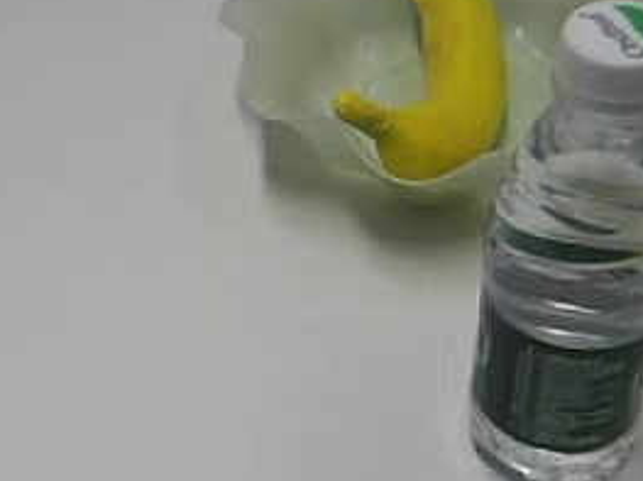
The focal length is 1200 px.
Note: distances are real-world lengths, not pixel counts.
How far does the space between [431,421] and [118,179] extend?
19.2 cm

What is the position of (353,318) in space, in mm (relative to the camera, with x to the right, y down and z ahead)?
(13, 31, 478)

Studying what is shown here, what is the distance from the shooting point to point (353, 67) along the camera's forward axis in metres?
0.595

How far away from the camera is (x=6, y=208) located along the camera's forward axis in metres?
0.530

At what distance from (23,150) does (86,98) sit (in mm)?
46

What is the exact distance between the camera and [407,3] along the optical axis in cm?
60.3

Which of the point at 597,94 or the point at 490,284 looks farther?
the point at 490,284

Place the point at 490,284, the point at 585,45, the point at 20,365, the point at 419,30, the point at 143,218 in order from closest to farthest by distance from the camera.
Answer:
the point at 585,45 < the point at 490,284 < the point at 20,365 < the point at 143,218 < the point at 419,30

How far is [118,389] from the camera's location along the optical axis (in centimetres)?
45.4

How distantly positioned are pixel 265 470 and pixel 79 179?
7.29 inches

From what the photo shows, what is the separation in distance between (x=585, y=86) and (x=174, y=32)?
1.141 ft

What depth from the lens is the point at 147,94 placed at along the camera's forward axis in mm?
590

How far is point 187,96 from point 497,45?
0.491ft

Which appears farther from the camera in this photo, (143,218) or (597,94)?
(143,218)

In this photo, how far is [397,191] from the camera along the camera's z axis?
1.650 ft

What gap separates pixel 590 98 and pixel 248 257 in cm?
21.5

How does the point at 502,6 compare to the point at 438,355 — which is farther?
the point at 502,6

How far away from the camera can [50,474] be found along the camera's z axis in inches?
16.72

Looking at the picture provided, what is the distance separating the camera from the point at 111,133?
0.568 metres

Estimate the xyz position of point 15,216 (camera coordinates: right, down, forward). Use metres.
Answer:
(-0.134, -0.011, 0.526)

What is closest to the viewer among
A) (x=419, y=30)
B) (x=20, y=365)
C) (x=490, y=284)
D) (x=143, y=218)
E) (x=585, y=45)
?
(x=585, y=45)

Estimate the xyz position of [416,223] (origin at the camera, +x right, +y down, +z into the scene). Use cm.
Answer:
(4.1, -0.7, 51.9)

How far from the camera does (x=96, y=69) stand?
1.981 ft
